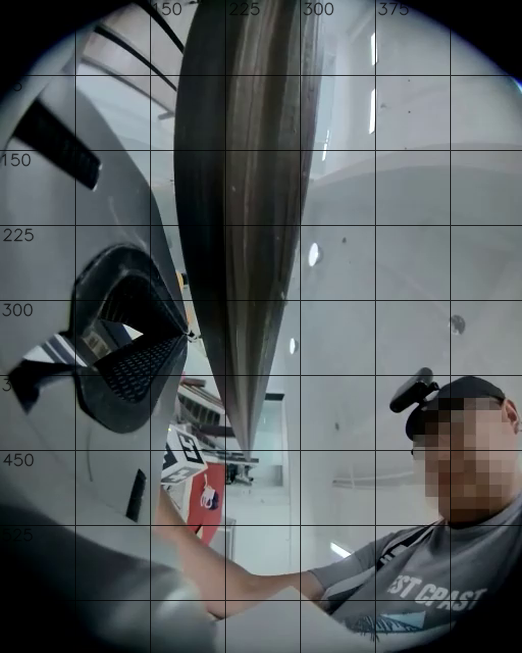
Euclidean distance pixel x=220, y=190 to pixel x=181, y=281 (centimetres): 671
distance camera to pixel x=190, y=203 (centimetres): 13
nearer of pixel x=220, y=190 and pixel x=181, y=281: pixel x=220, y=190
